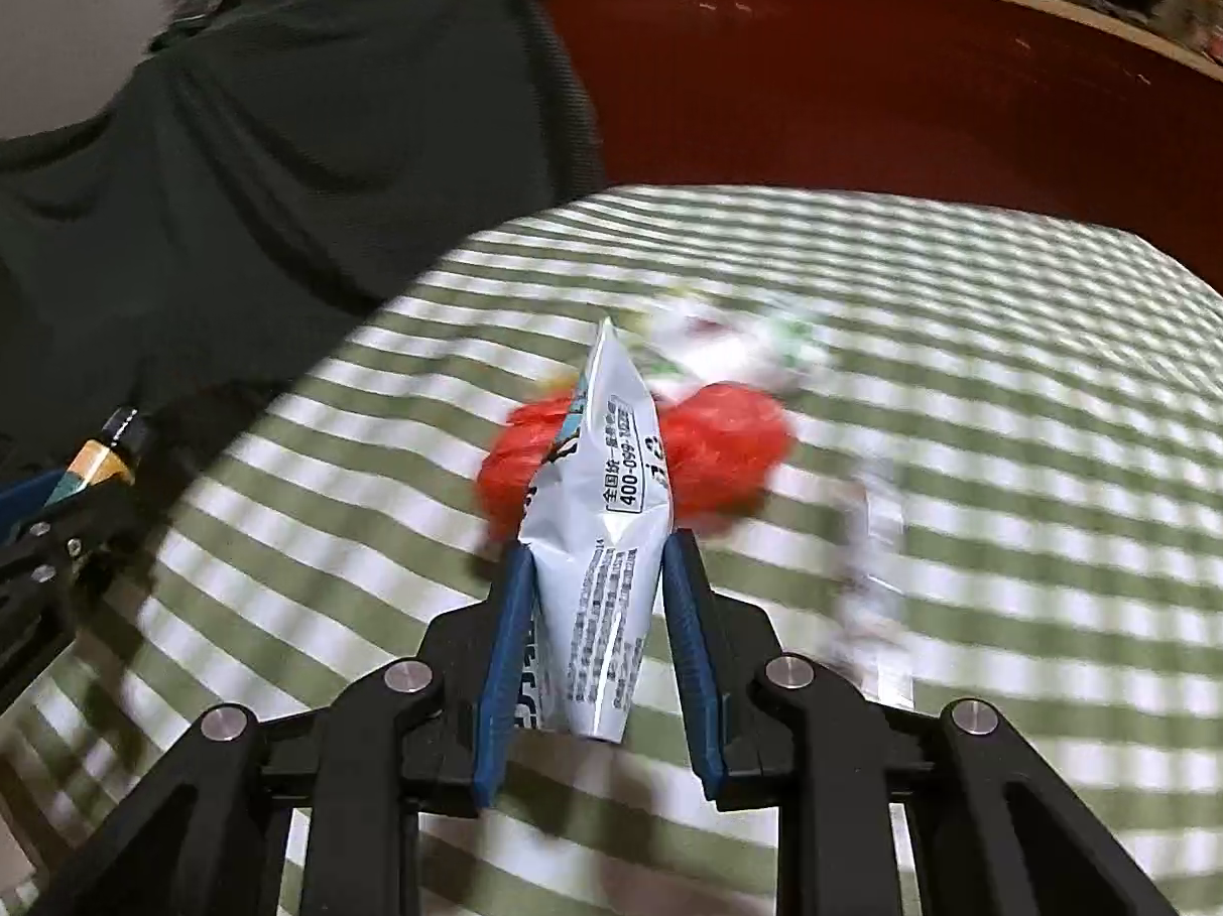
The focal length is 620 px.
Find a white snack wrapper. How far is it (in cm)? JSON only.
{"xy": [595, 526], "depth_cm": 11.9}
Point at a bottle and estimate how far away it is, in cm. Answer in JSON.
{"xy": [113, 452], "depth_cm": 16.3}
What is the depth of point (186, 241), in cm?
121.3
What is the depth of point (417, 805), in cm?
6.2
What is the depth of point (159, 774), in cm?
5.2
